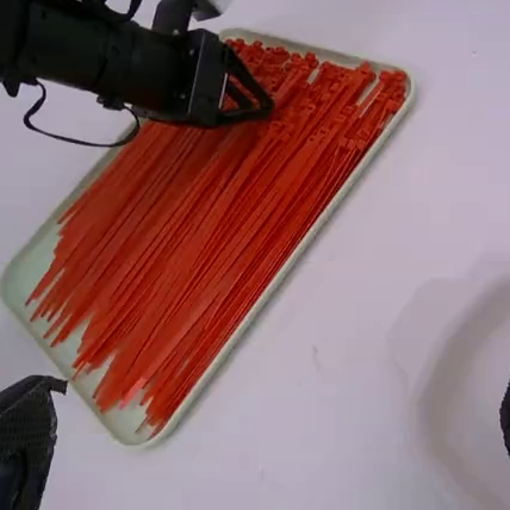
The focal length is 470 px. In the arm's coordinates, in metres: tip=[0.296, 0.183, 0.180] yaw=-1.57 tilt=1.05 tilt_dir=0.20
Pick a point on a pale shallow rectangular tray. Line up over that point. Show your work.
Pale shallow rectangular tray: pixel (22, 274)
Where the gripper would land: (414, 479)
Offset right in the image ≈ -0.350 m
Offset up in the image ≈ 0.190 m
Image right, in the arm's axes = (cos(yaw), sin(yaw)) = (cos(-1.57), sin(-1.57)) = (0.001, -1.000)
Image up, in the arm's axes = (-sin(yaw), cos(yaw)) = (1.000, 0.001)
Move = offset right · image right + offset up · image up = -0.350 · (0.001, -1.000) + 0.190 · (1.000, 0.001) = (0.190, 0.350) m
Target = tip + move = (0.296, 0.183) + (0.190, 0.350) = (0.486, 0.533) m
Distance to move = √(0.190² + 0.350²) = 0.398 m
Lined up before the move (within 0.02 m)? 0.398 ≥ 0.02, so no
